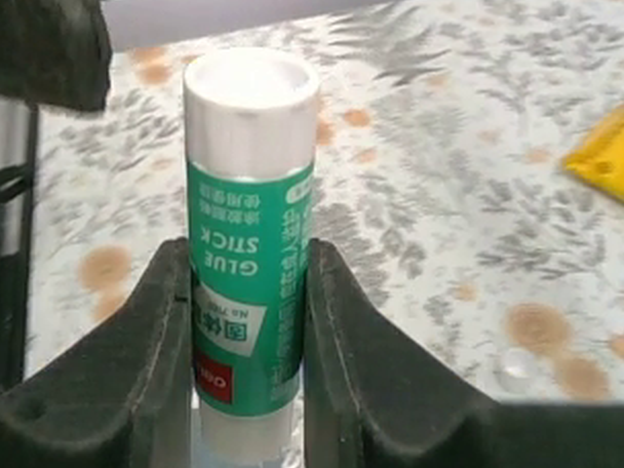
**Question:** Distance between the spot at [434, 105] and the spot at [25, 360] please
1: 29.4 inches 2: 14.9 inches
**Answer:** 2

**Question:** Distance between the spot at [25, 403] and the spot at [257, 232] please
1: 1.0 inches 2: 7.6 inches 3: 2.0 inches 4: 3.9 inches
**Answer:** 3

**Question:** Distance between the spot at [1, 249] and the spot at [469, 341] please
1: 5.4 inches 2: 3.4 inches 3: 13.6 inches 4: 8.6 inches
**Answer:** 3

**Question:** Depth reading at the spot at [25, 360]?
1: 21.7 inches 2: 59.2 inches 3: 35.8 inches 4: 97.9 inches
**Answer:** 1

**Question:** Find the distance between the spot at [469, 341] and the camera.
1: 21.2 inches 2: 8.3 inches 3: 33.7 inches 4: 13.3 inches
**Answer:** 1

**Question:** Estimate how far from the lens the spot at [1, 249] is.
1: 42.7 inches 2: 13.0 inches 3: 23.6 inches 4: 7.2 inches
**Answer:** 3

**Question:** Camera distance of the spot at [25, 403]?
1: 2.9 inches 2: 5.4 inches
**Answer:** 1

**Question:** Can you tell me whether the spot at [54, 204] or the spot at [257, 232] is closer to the camera?
1: the spot at [54, 204] 2: the spot at [257, 232]
**Answer:** 2

